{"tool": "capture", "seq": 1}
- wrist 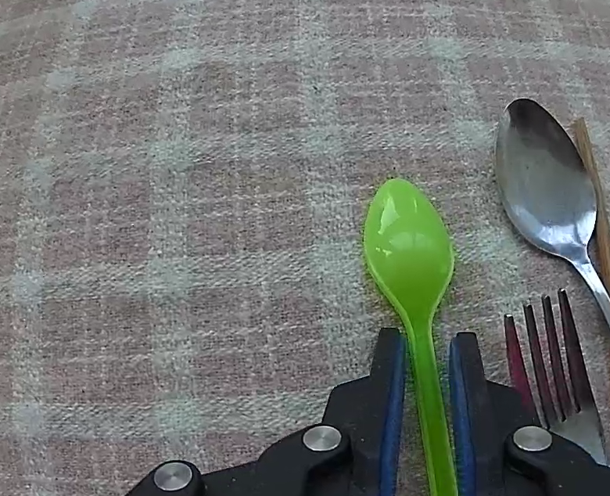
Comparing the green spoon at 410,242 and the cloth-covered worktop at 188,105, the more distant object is the cloth-covered worktop.
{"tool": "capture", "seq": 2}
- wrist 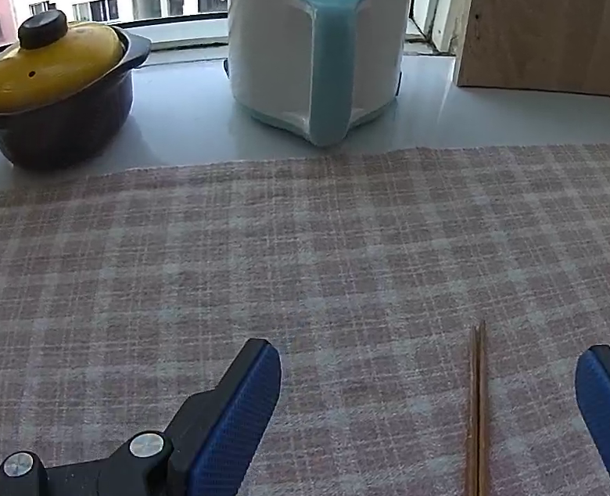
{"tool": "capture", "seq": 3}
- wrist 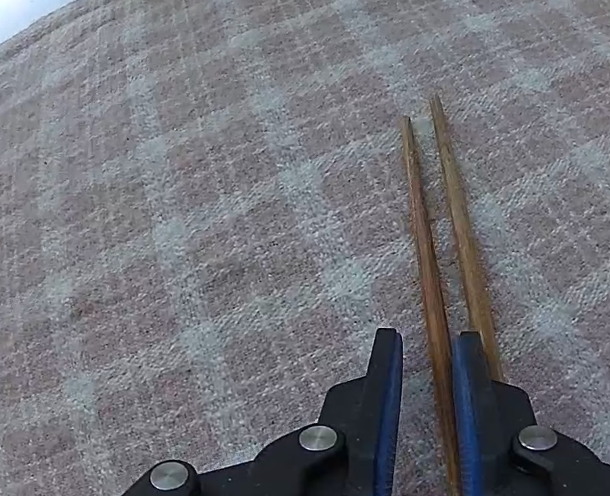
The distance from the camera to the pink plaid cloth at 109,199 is 17.1 centimeters.
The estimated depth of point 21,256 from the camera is 16.8 centimeters.
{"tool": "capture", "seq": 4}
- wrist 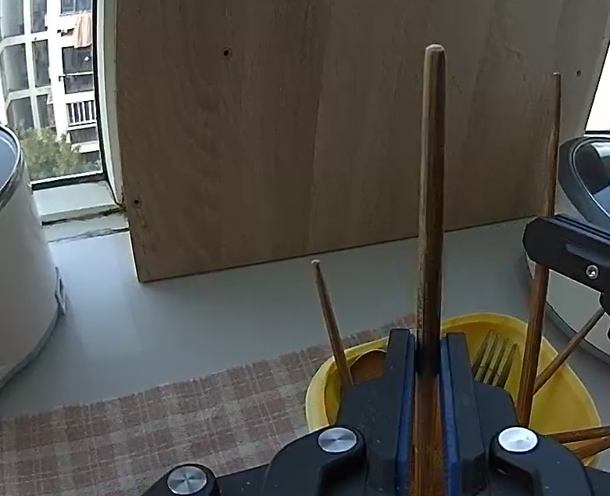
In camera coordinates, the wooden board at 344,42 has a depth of 38.0 centimeters.
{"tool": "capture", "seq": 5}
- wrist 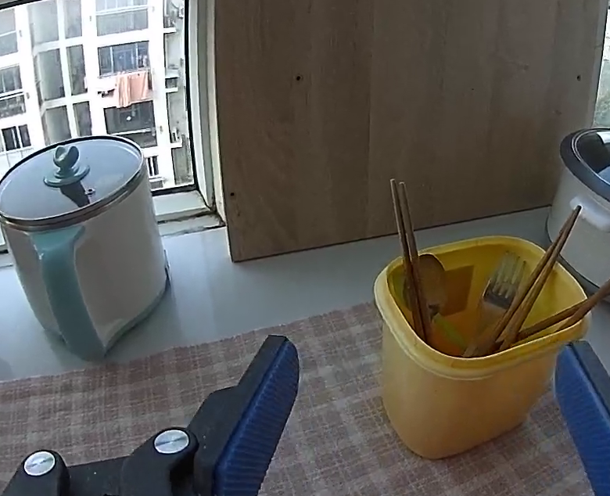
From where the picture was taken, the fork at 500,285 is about 35.2 centimeters away.
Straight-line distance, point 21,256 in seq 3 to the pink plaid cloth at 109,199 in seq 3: 4.5 centimeters.
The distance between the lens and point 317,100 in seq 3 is 17.3 centimeters.
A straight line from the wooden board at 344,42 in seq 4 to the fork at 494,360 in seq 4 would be 27.9 centimeters long.
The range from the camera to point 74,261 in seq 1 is 13.6 centimeters.
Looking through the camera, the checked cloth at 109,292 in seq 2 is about 31.5 centimeters away.
